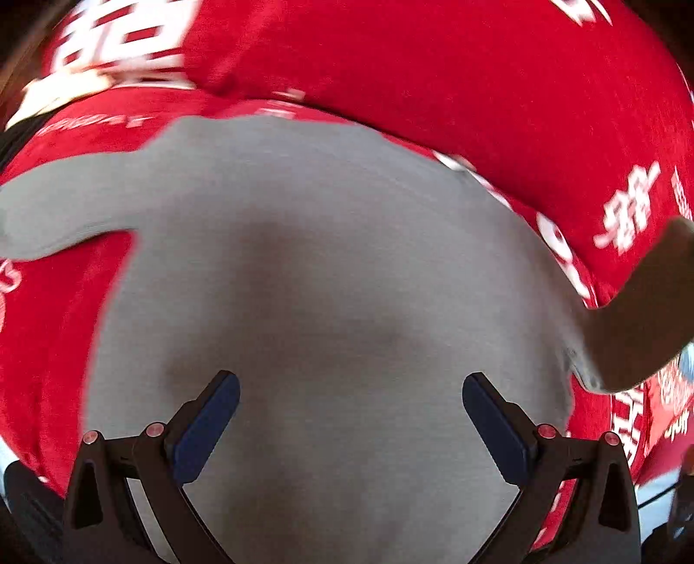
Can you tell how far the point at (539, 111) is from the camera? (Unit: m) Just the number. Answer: 0.184
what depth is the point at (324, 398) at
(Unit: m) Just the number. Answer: 0.122
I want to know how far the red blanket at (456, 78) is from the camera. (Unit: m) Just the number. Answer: 0.189
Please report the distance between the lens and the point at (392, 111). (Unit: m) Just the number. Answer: 0.243
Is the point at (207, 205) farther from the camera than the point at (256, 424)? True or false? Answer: true
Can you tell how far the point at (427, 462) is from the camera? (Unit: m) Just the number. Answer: 0.123
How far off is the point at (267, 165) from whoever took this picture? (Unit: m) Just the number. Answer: 0.173
